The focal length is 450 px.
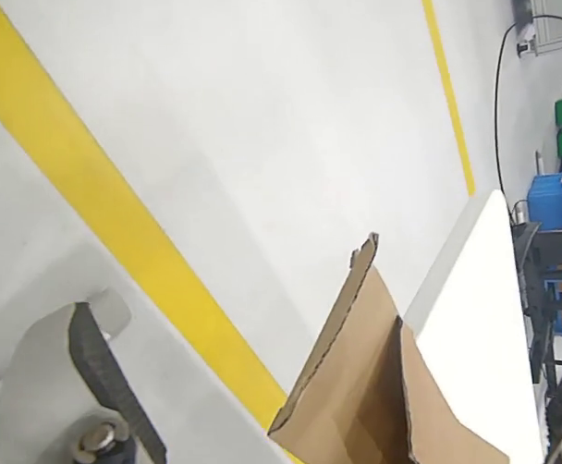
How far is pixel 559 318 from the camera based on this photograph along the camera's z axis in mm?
3012

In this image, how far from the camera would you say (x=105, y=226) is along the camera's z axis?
75.4cm

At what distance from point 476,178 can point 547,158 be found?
179.7 centimetres

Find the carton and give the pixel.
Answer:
[380, 414]

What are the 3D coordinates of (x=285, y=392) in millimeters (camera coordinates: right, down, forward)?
(5, 379, 1026)

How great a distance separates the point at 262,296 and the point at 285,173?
29.1cm

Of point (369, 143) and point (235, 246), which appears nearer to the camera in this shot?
point (235, 246)

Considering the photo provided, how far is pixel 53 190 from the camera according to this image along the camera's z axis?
0.70 meters

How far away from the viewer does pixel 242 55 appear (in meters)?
1.00

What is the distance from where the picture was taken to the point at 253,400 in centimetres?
94.9

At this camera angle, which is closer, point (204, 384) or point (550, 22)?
point (204, 384)

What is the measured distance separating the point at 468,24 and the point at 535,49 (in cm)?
109.9

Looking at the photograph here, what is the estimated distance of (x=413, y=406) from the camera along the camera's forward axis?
0.16m

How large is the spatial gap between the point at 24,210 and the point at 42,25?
0.857ft

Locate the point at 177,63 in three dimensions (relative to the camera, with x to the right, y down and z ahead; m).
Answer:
(-0.178, -0.293, 0.879)

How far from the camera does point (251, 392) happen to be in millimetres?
947

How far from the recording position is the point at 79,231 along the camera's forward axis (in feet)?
2.38

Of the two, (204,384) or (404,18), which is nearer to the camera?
(204,384)
